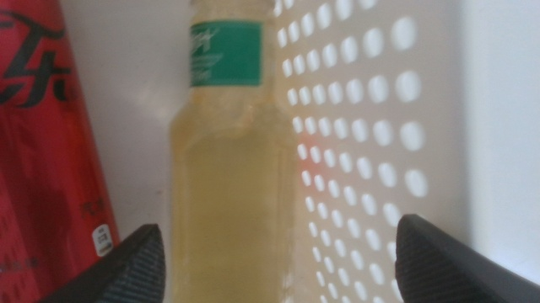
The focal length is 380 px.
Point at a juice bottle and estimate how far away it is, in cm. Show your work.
Position in the image: (229, 169)
Endpoints: (171, 151), (295, 151)
Apparent size = 295 - 171 = 124 px
True size ≈ 5.1 cm
Distance from the camera = focal length × true size / apparent size = 380 × 5.1 / 124 = 15.6 cm
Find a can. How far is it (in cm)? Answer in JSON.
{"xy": [42, 151], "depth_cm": 14.6}
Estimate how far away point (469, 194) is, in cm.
15.4
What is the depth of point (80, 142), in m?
0.159
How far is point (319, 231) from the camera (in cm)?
18.0
